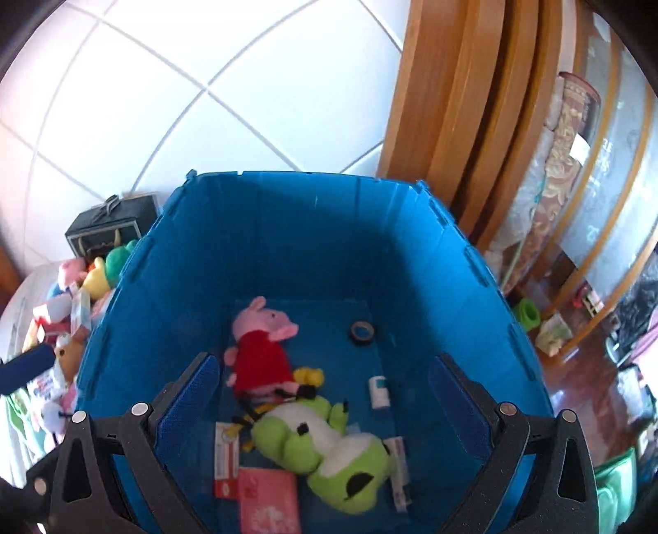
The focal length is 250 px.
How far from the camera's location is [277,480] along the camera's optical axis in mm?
276

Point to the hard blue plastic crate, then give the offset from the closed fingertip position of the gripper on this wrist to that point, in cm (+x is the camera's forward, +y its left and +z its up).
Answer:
[472,288], offset (13.3, -17.3, 2.7)

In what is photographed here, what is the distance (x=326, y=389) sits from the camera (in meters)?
0.435

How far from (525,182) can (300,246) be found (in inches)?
30.23

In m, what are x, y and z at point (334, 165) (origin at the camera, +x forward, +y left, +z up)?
(0.630, -0.028, 0.308)

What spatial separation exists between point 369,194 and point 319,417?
1.219 feet

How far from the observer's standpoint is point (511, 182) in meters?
0.586

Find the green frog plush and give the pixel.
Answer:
(330, 448)

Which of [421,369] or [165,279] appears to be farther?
[421,369]

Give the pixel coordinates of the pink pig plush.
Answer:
[262, 350]

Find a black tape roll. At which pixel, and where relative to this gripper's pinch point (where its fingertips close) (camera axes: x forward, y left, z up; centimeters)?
(361,330), offset (39.5, -7.7, -6.9)

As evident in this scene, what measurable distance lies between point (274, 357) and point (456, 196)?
642 mm

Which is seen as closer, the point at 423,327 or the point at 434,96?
the point at 423,327

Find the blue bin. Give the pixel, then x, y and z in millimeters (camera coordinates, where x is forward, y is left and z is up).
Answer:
(312, 230), at (455, 22, 91)

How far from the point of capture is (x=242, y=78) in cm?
40.9

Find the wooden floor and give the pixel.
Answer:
(583, 394)

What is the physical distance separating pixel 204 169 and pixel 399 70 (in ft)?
1.735

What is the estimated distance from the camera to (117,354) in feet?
0.509

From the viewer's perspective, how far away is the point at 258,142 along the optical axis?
0.538 m

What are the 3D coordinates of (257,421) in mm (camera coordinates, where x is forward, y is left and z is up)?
(307, 94, -197)

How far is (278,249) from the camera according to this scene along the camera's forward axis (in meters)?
0.475

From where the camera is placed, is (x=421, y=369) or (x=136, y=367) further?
(x=421, y=369)

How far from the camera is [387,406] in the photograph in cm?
40.2
